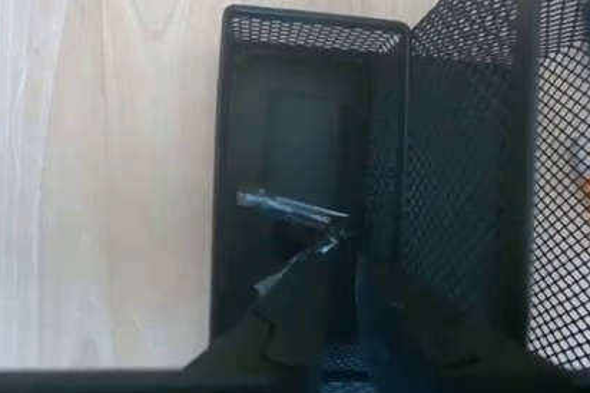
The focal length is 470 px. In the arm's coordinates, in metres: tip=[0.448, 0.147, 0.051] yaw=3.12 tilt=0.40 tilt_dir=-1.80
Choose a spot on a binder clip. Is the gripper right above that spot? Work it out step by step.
Binder clip: at (294, 211)
Going straight down, the gripper lands at: (318, 255)
Gap right in the picture: about -0.008 m
Gap up in the picture: about 0.016 m
Picture right, in the arm's axes = (cos(yaw), sin(yaw)) = (cos(3.12), sin(3.12)) = (-1.000, 0.022)
Picture up, in the arm's axes = (-sin(yaw), cos(yaw)) = (-0.022, -1.000)
Move = gap right * picture right + gap up * picture up = -0.008 * (-1.000, 0.022) + 0.016 * (-0.022, -1.000) = (0.008, -0.016) m
Target = tip + move = (0.448, 0.147) + (0.008, -0.016) = (0.456, 0.131) m
Distance to move = sqrt(0.008^2 + (-0.016)^2) = 0.018 m
Lined up (within 0.02 m)? 0.018 < 0.02, so yes
